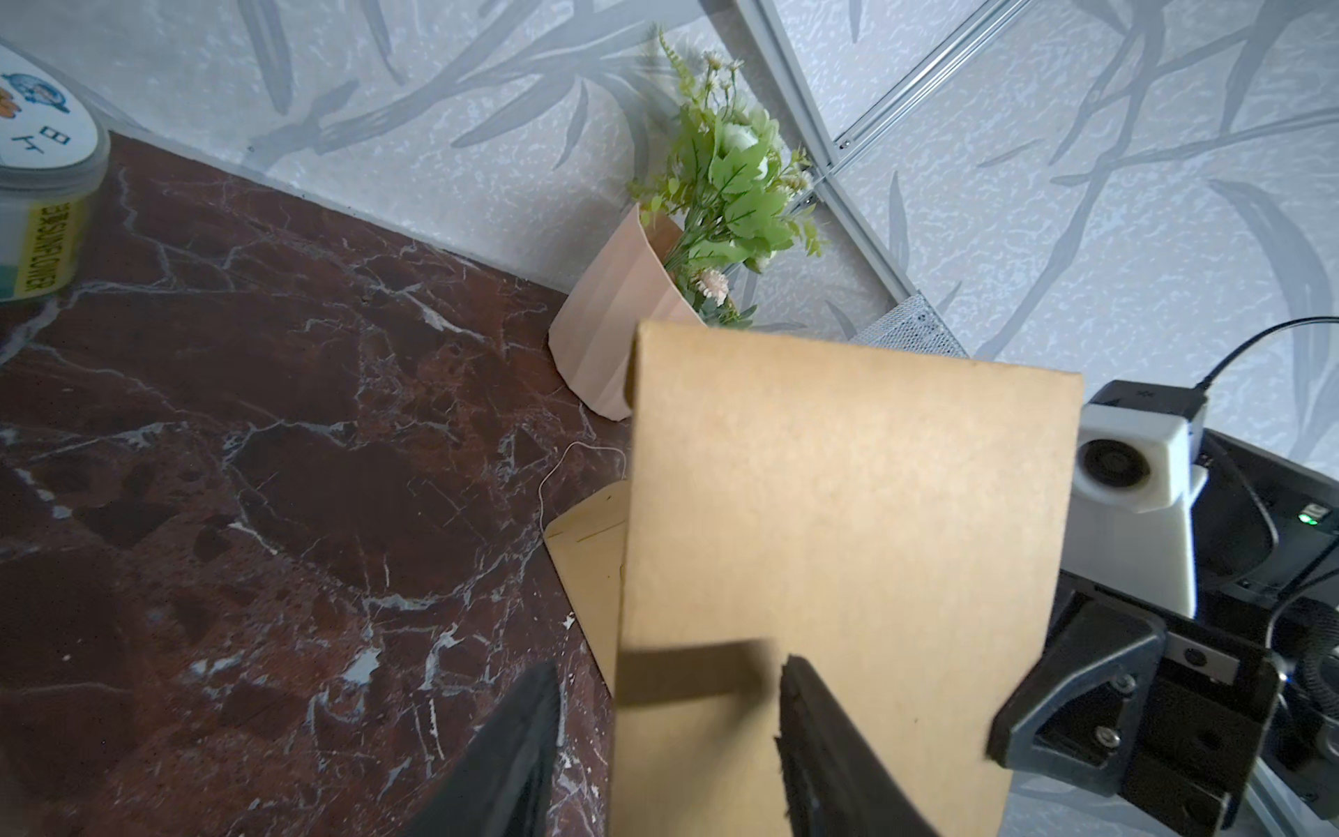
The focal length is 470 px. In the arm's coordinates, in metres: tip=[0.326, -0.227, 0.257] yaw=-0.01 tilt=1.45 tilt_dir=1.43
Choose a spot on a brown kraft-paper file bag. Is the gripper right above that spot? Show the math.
Brown kraft-paper file bag: at (853, 480)
Where the gripper would land: (647, 691)
Error right in the picture ≈ 0.016 m
Error up in the picture ≈ 0.035 m
Picture right, in the arm's axes = (cos(yaw), sin(yaw)) = (cos(-0.01), sin(-0.01)) = (1.000, -0.010)
Picture up, in the arm's axes = (-sin(yaw), cos(yaw)) = (0.010, 1.000)
Move = error right · picture right + error up · picture up = 0.016 · (1.000, -0.010) + 0.035 · (0.010, 1.000) = (0.016, 0.035) m
New position = tip + move = (0.326, -0.227) + (0.016, 0.035) = (0.342, -0.192) m
Distance to move = √(0.016² + 0.035²) = 0.038 m
Lined up (within 0.02 m)? 0.038 ≥ 0.02, so no
